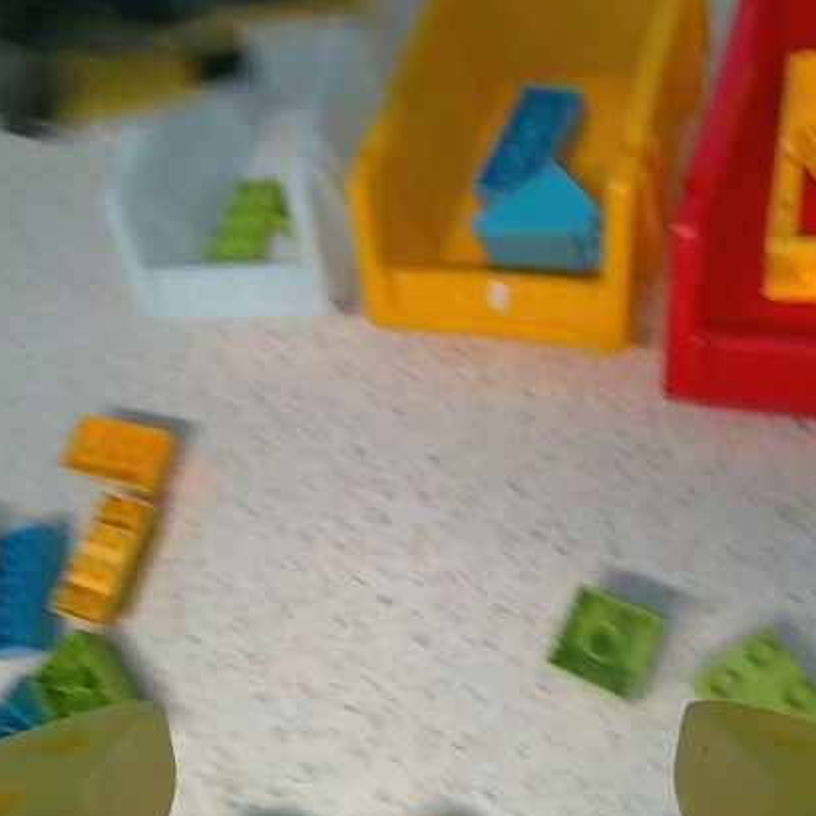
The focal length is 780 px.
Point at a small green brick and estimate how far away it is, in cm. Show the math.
Location: (610, 641)
Opposite edges: (566, 625), (654, 662)
Size in pixels = sqrt((654 - 566)^2 + (662 - 625)^2) = 95 px
Physical size ≈ 3.3 cm
Distance = focal length * physical size / size in pixels = 780 * 3.3 / 95 = 27.1 cm
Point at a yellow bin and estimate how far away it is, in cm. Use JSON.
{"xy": [617, 34], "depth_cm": 36.9}
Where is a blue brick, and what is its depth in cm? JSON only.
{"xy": [542, 124], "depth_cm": 37.1}
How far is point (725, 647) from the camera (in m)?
0.279
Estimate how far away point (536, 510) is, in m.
0.326
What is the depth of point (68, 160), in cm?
56.0
